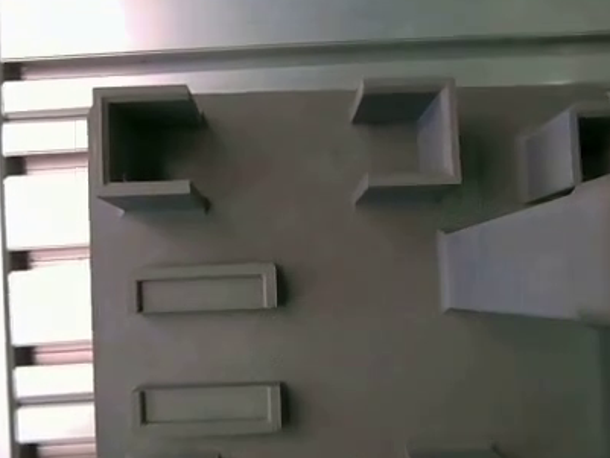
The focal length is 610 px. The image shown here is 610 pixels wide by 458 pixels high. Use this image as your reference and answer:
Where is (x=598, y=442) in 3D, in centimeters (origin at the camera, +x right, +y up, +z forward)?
(12.1, -8.7, 24.3)

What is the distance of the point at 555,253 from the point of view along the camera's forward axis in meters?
0.132

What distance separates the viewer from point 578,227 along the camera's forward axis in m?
0.120

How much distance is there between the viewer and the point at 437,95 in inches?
8.58

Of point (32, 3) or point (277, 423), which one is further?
point (32, 3)

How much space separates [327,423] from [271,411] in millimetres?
26

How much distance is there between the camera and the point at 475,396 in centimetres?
24.2

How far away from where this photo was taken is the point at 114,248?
242 mm

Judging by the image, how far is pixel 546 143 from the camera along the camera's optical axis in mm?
231

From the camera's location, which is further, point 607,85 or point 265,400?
point 607,85

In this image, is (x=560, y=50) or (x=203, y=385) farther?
(x=560, y=50)

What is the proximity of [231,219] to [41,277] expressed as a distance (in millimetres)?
83

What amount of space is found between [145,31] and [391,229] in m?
0.132

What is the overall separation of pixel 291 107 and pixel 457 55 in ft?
0.249

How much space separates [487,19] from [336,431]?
18.4 cm

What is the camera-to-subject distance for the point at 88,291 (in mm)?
246

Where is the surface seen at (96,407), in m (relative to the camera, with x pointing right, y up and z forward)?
(-0.083, -0.071, 0.235)

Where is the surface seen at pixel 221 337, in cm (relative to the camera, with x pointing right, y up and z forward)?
(-3.3, -4.3, 23.9)

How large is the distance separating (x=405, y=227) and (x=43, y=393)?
16.4 centimetres

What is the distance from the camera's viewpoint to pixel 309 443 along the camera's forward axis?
9.33 inches

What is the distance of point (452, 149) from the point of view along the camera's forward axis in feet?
0.690
